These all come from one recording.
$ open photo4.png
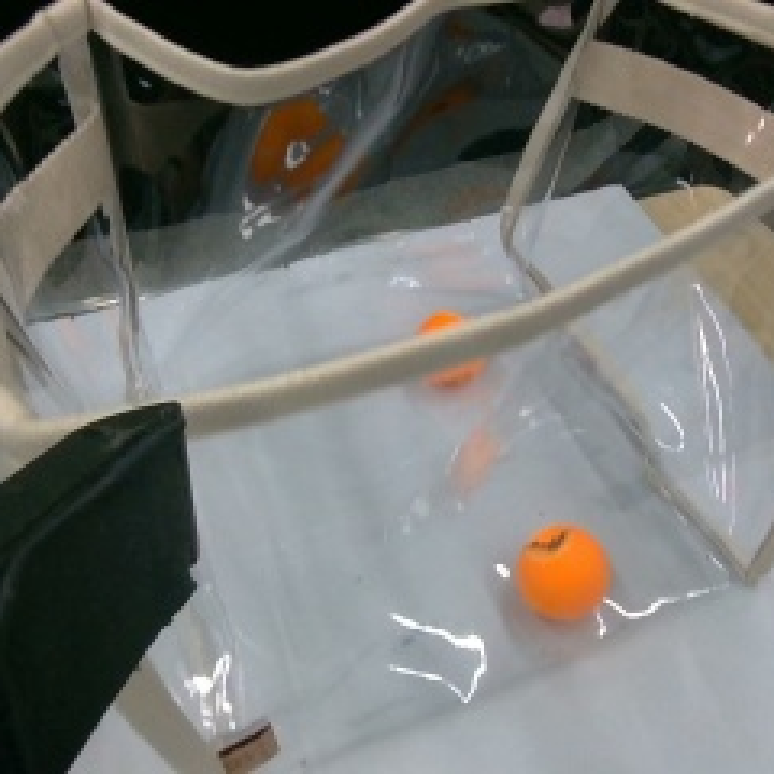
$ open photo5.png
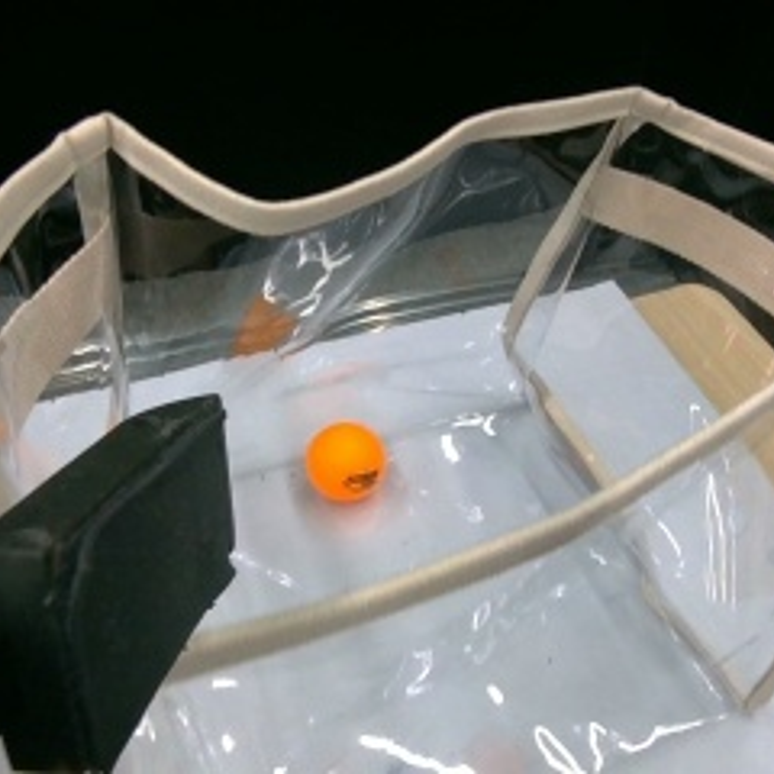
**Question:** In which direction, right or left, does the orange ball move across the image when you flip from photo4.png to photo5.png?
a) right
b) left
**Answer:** b) left

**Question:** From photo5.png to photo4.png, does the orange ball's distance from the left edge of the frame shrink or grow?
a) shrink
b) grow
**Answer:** b) grow

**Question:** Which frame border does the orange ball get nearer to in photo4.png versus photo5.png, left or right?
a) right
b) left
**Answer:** a) right

